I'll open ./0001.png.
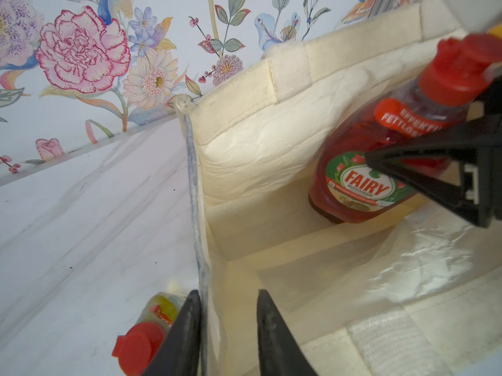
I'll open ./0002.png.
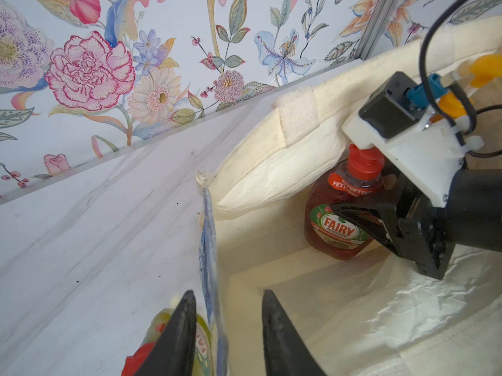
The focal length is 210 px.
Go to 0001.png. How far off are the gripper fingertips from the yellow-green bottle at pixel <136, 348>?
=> 8.4 centimeters
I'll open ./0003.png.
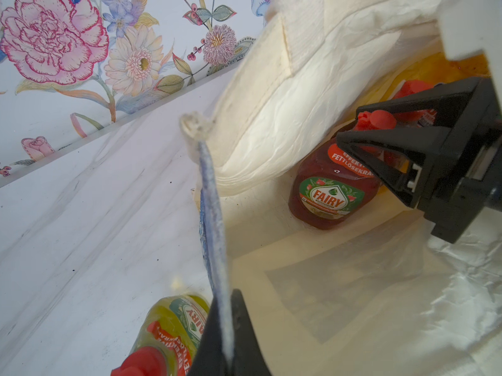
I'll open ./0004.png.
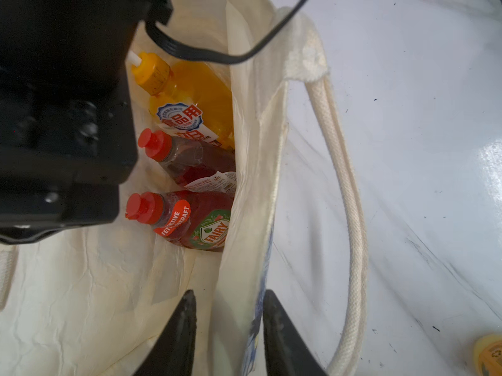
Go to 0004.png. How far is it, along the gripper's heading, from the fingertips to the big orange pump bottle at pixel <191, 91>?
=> 17.8 centimeters
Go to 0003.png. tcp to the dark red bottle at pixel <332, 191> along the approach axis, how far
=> 14.3 centimeters
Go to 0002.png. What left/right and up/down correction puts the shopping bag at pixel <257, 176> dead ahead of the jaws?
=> right by 2.7 centimeters, then up by 0.1 centimeters
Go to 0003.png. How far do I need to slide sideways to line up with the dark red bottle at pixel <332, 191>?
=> right by 11.4 centimeters
